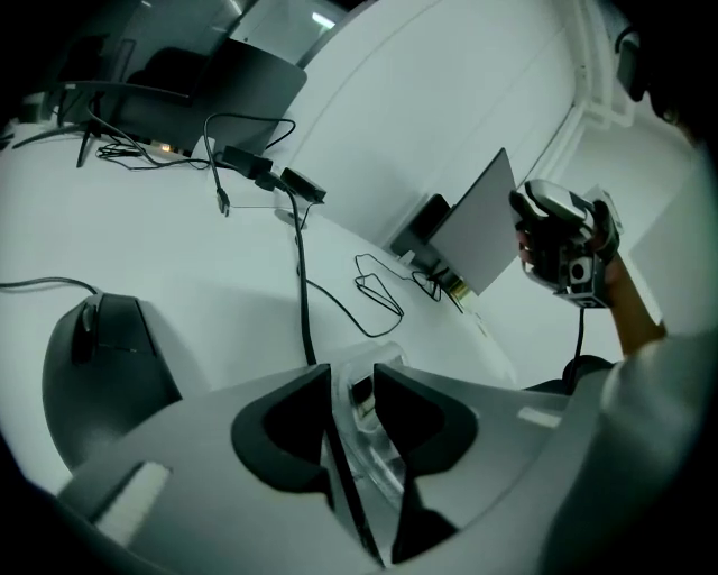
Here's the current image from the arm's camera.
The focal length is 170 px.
### Depth-wise, the spot at (496, 190) or the spot at (426, 176): which comes first?
the spot at (496, 190)

### Please report the distance between the lens and the spot at (314, 151).
37.2 centimetres

### How far is the spot at (314, 151) to the spot at (496, 190)?
52.9 centimetres

### Depth to the spot at (506, 256), please.
64.0 centimetres

### Which is at a greater distance from the camera, the spot at (213, 199) or the spot at (415, 139)?
the spot at (415, 139)

### How far away does the spot at (434, 239) sit from the point where this was shot?
43.8 centimetres

### Determine the distance from the spot at (415, 139) to the spot at (434, 239).
33.9 centimetres

